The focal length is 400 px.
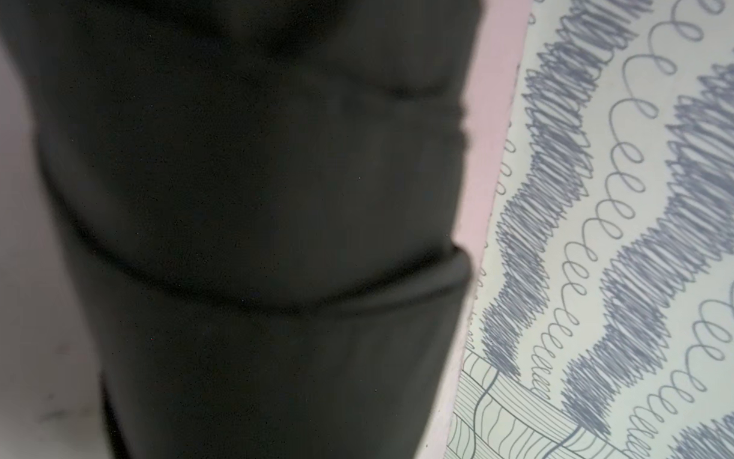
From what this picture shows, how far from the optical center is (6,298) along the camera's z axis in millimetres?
52

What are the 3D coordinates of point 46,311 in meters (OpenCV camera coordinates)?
(-0.054, 0.013, 0.058)

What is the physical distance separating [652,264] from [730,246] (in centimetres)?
2.8

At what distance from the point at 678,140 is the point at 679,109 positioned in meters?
0.01

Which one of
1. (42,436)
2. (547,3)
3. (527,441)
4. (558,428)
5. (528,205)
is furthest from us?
(527,441)

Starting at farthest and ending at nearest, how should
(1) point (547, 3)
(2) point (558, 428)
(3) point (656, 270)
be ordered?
(2) point (558, 428) → (3) point (656, 270) → (1) point (547, 3)

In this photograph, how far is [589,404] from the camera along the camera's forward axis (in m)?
0.29

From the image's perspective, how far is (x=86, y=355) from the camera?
0.219ft

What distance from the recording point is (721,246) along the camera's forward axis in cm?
20.0

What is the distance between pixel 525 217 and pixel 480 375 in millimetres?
157

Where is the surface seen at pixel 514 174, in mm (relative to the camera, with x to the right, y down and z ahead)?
(75, -28, 241)

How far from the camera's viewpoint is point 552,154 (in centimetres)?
22.2

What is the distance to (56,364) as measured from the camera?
63 mm

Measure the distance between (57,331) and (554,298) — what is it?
0.26m

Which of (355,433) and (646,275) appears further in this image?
(646,275)

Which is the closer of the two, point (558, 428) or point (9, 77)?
point (9, 77)

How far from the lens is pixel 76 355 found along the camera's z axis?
0.215 ft

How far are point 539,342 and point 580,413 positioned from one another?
0.05 metres

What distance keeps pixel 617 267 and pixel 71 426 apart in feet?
0.80

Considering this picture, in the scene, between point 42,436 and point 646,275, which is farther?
point 646,275

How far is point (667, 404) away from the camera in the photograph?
0.26m

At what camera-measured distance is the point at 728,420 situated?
0.24m

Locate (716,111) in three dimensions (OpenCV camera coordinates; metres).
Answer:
(0.123, -0.040, 0.178)
